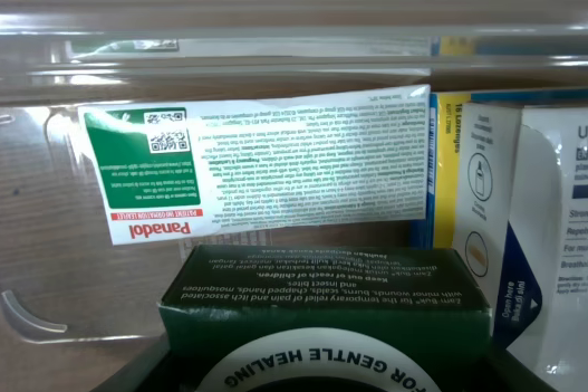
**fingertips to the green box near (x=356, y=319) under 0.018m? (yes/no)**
No.

